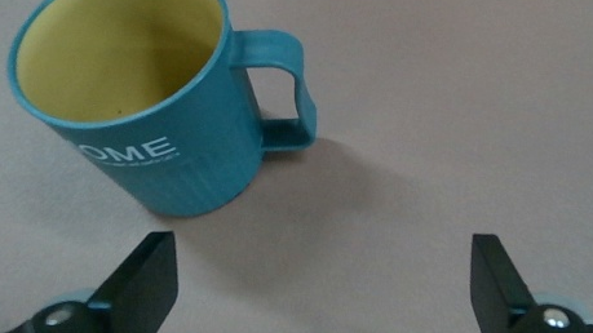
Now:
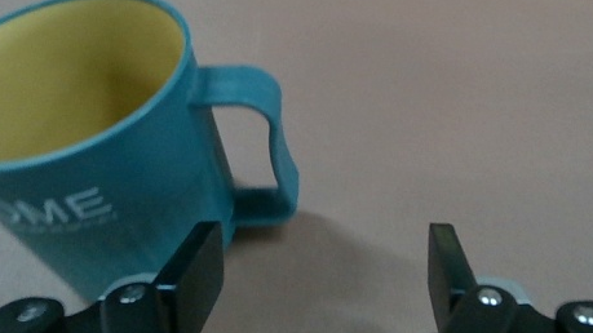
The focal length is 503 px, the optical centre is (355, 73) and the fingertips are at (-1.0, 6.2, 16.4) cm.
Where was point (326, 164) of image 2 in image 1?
[339, 96]
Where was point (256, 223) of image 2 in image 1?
[281, 149]
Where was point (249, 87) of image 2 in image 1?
[278, 50]
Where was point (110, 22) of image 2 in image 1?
out of view
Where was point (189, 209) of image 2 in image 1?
[230, 144]
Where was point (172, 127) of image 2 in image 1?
[218, 86]
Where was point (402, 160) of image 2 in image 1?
[406, 93]
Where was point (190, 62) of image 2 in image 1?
[229, 33]
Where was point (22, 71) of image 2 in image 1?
[82, 32]
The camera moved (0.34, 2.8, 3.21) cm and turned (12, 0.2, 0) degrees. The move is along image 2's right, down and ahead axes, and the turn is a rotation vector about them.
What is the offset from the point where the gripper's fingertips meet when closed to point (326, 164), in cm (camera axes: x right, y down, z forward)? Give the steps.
In image 1: (339, 96)
Lens distortion: small
With the camera's turn undone = (339, 96) rotated by (-12, -0.2, 0) degrees = (337, 204)
Shift in y = 204 - 164 = 40 px
Pixels from centre = 204 - 73 = 131 px
Depth = (focal length · move down - pixels from centre · move ahead) / shift = (503 · 2.8 - 131 · 3.21) / 40 = (1408.4 - 420.51) / 40 = 987.89 / 40 = 24.7 cm
Right of the camera = (x - centre x) · depth / focal length = (326 - 355) · 24.7 / 503 = -1.4 cm
Down from the camera = (y - centre y) · depth / focal length = (164 - 73) · 24.7 / 503 = 4.5 cm
From the fingertips = (right, down, depth) - fingertips = (-1.4, 4.5, 24.7) - (-1.0, 6.2, 16.4) = (-0.4, -1.7, 8.3) cm
Between the fingers? no
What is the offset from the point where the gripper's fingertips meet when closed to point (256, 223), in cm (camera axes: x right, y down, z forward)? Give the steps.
In image 1: (281, 149)
Lens distortion: small
With the camera's turn undone = (281, 149) rotated by (-12, -0.2, 0) degrees = (275, 262)
Shift in y = 262 - 223 = 39 px
Pixels from centre = 262 - 73 = 189 px
Depth = (focal length · move down - pixels from centre · move ahead) / shift = (503 · 2.8 - 189 · 3.21) / 39 = (1408.4 - 606.69) / 39 = 801.71 / 39 = 20.6 cm
Right of the camera = (x - centre x) · depth / focal length = (256 - 355) · 20.6 / 503 = -4.1 cm
Down from the camera = (y - centre y) · depth / focal length = (223 - 73) · 20.6 / 503 = 6.1 cm
From the fingertips = (right, down, depth) - fingertips = (-4.1, 6.1, 20.6) - (-1.0, 6.2, 16.4) = (-3.1, -0.1, 4.2) cm
Between the fingers? no
